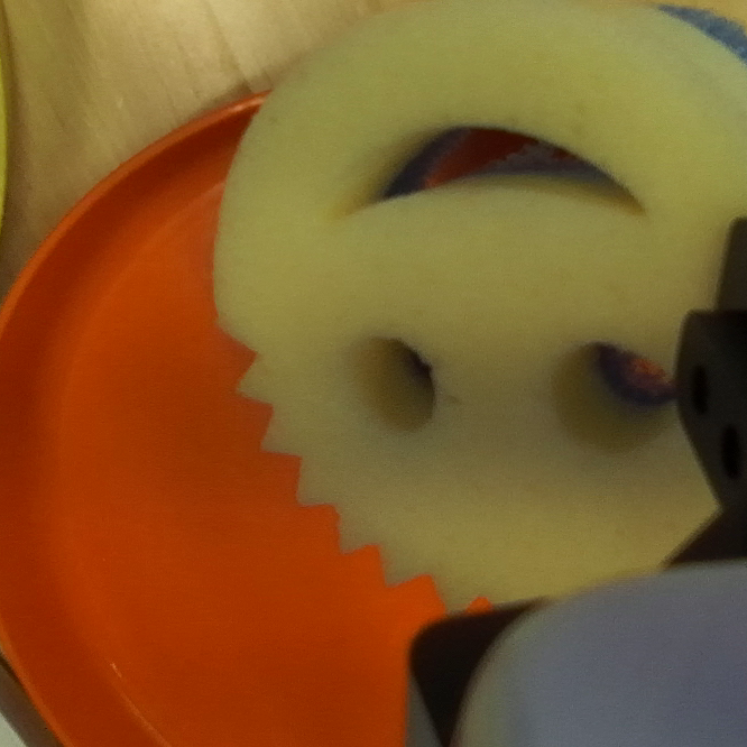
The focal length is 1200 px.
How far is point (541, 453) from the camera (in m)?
0.178
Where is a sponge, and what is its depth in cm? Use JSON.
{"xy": [458, 295], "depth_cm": 17.2}
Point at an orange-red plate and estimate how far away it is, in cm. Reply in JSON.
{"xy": [203, 635], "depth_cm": 33.3}
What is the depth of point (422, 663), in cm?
9.9
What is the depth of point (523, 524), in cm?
18.4
